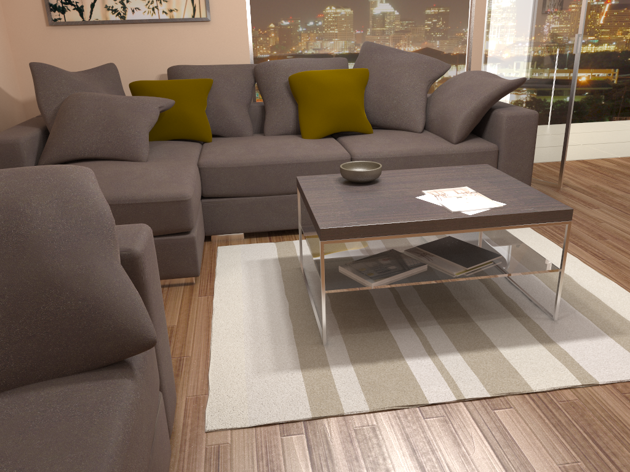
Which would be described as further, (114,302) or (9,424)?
(114,302)

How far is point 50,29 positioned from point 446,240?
142 inches

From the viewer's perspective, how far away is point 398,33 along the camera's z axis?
479cm

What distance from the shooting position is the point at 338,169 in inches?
141

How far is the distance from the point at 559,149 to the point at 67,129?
3.73 metres

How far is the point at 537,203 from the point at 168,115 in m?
2.68

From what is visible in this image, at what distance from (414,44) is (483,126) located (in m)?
1.33

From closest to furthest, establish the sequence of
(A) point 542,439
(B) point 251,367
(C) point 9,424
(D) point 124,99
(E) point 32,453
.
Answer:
(E) point 32,453
(C) point 9,424
(A) point 542,439
(B) point 251,367
(D) point 124,99

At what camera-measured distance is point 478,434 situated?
1.88 metres

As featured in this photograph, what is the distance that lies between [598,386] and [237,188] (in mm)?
2313

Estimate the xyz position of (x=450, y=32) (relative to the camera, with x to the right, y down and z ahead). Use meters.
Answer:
(1.20, -1.81, 4.85)

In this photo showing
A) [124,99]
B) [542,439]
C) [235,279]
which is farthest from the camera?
[124,99]

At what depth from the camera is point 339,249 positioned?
2760 millimetres

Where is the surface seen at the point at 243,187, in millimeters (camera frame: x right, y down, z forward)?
(-464, -312, 3530)

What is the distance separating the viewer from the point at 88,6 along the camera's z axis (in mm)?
4323

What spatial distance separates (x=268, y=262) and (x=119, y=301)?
6.35 feet

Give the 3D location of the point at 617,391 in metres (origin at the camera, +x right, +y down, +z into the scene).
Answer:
(1.15, 0.59, 2.07)

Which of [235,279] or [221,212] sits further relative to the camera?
[221,212]

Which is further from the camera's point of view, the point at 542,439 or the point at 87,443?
the point at 542,439

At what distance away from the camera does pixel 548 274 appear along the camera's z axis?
9.91ft

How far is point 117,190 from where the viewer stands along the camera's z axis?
2.87 meters

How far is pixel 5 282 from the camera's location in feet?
4.14

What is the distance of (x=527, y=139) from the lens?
371cm
